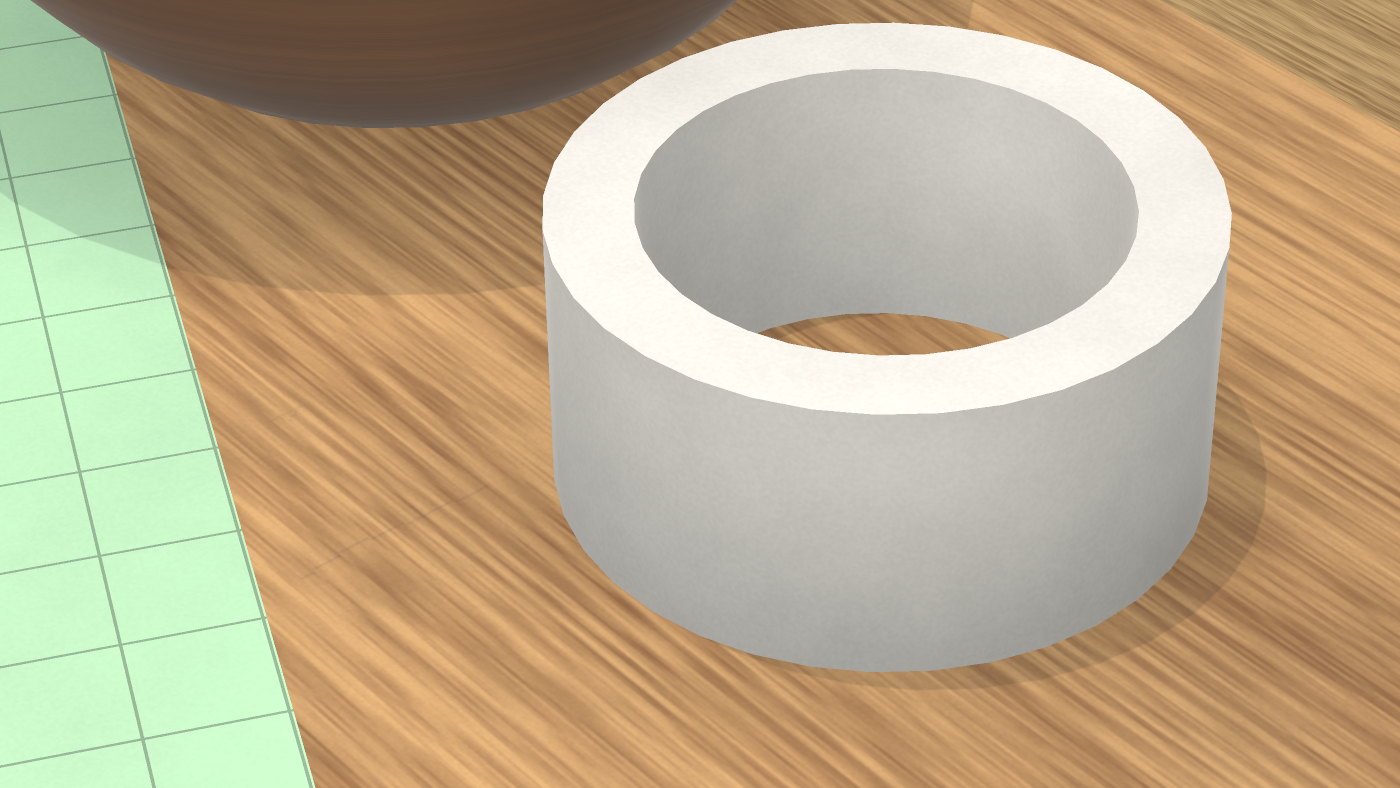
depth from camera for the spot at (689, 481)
About 54.5 centimetres
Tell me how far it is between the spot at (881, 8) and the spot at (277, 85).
About 13.1 centimetres
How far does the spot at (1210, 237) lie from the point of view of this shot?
About 55.9 centimetres
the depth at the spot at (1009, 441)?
About 53.2 centimetres
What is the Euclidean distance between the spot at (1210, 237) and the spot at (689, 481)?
About 8.6 centimetres
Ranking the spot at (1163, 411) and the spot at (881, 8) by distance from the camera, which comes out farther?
The spot at (881, 8)
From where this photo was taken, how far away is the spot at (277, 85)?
About 62.7 centimetres
